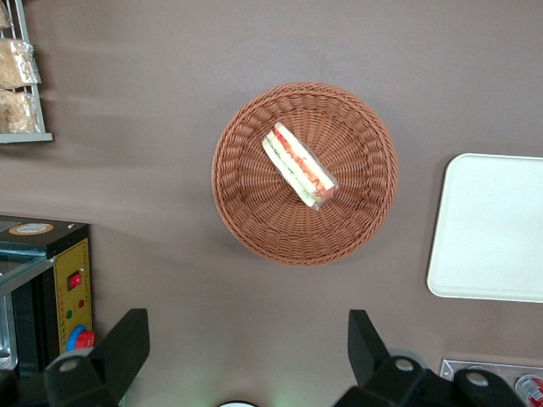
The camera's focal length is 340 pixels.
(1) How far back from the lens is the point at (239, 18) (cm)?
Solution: 53.7cm
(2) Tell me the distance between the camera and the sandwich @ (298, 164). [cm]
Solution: 49.0cm
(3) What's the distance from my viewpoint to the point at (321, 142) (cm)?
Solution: 55.4cm
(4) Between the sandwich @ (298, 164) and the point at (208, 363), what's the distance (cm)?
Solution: 45.9cm
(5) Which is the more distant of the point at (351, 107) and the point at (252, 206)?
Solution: the point at (252, 206)
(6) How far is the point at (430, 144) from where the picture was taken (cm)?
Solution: 56.8cm
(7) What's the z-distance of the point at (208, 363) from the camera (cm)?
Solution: 68.5cm
